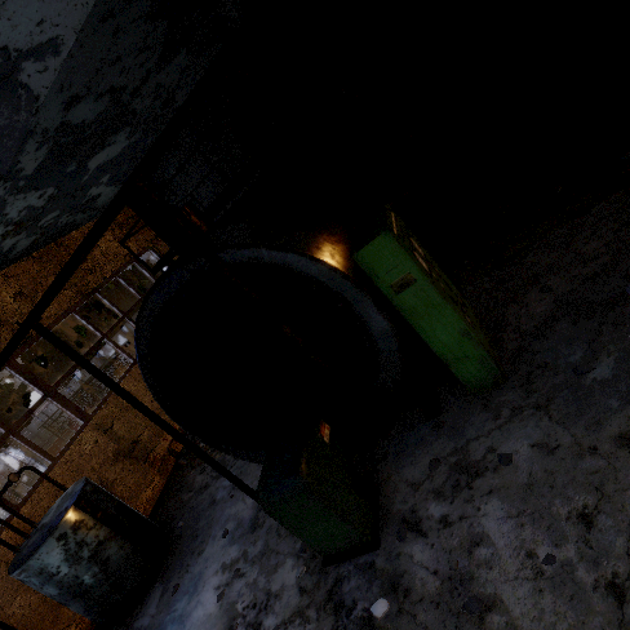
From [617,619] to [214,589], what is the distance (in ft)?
17.2

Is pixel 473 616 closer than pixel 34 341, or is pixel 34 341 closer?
pixel 473 616

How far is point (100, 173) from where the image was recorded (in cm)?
1151

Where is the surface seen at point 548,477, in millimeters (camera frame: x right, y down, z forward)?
(2160, 1532, 3915)

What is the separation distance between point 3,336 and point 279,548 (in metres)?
8.77

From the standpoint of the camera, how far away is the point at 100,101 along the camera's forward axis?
830cm

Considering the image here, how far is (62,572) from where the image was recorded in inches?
258

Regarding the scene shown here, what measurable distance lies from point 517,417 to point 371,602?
2520 millimetres

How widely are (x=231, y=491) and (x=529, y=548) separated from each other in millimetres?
5760

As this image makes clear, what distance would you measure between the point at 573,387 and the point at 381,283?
2263 mm

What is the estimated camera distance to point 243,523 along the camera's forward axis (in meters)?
6.73

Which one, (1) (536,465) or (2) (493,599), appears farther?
(1) (536,465)

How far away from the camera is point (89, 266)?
43.5 feet

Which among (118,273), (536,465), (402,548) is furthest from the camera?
(118,273)

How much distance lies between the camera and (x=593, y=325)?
4935 mm

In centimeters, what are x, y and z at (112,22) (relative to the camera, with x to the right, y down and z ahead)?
(-321, -456, 670)

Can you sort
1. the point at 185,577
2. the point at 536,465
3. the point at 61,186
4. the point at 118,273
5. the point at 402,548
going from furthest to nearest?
1. the point at 118,273
2. the point at 61,186
3. the point at 185,577
4. the point at 402,548
5. the point at 536,465

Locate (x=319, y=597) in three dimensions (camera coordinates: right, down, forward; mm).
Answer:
(48, 3298, 4560)

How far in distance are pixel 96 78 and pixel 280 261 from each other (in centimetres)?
581

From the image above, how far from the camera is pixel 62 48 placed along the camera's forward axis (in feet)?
20.0

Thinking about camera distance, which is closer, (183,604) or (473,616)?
(473,616)

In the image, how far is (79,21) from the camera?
19.6ft

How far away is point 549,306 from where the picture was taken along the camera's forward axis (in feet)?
18.6
